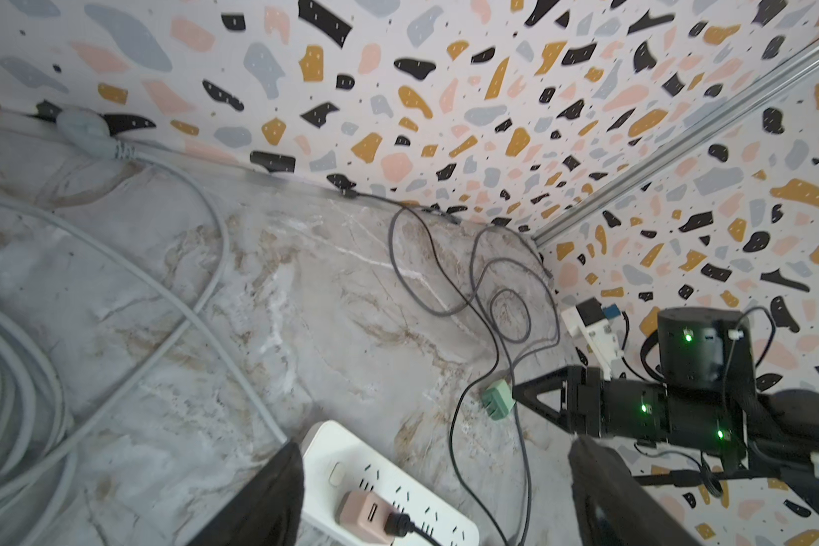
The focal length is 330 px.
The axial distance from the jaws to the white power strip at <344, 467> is 14.7cm.
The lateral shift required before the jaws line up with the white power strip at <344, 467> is 9.0cm to the left.
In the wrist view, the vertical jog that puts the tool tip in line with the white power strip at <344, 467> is 22.3cm down.
